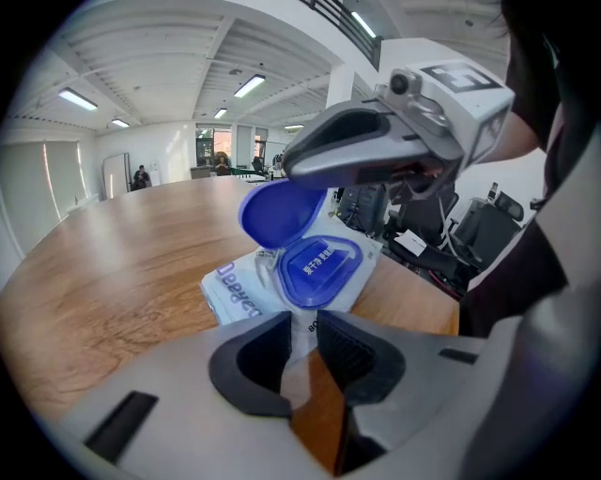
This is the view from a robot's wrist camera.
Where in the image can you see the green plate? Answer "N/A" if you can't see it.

N/A

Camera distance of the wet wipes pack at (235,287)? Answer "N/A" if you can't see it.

11.5 cm

